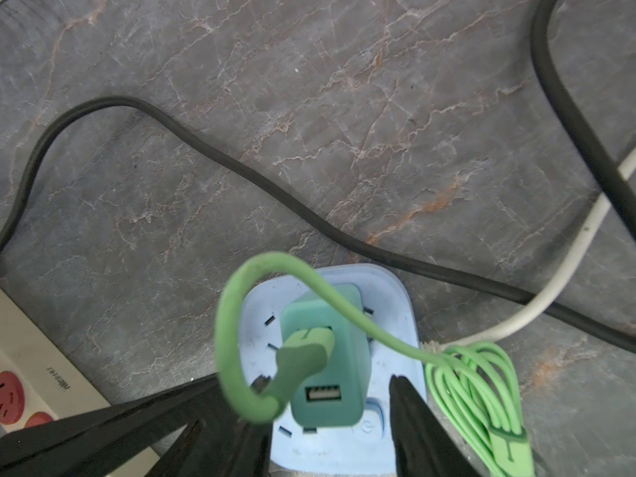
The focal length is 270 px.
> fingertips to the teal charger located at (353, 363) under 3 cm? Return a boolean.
True
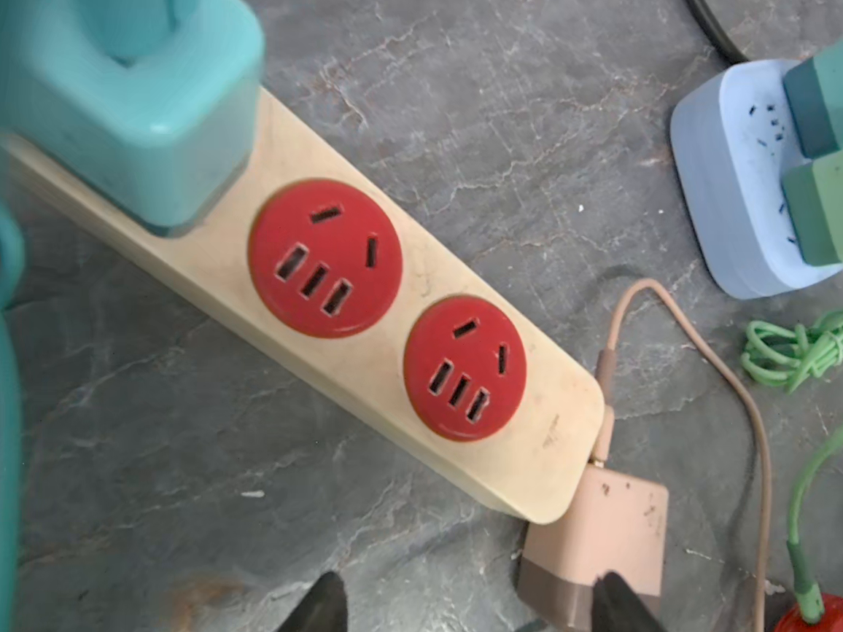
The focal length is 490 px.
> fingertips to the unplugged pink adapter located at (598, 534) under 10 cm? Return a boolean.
True
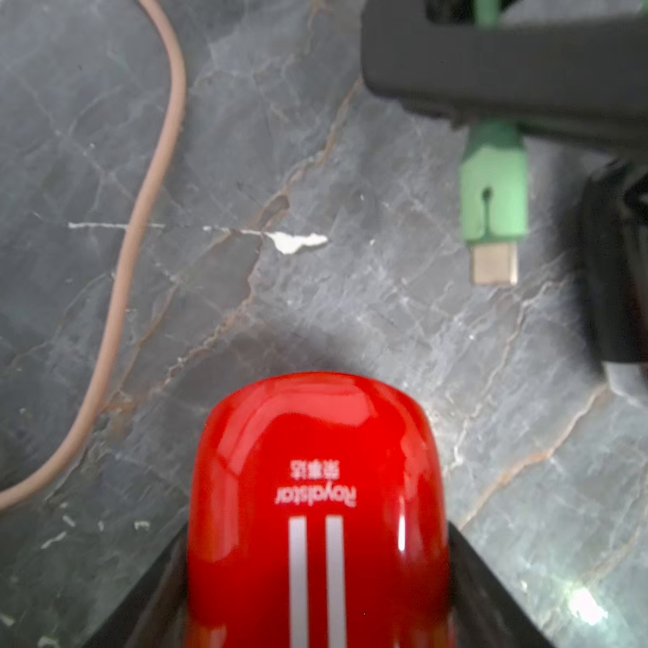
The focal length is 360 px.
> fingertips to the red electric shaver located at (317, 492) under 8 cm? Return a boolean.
True
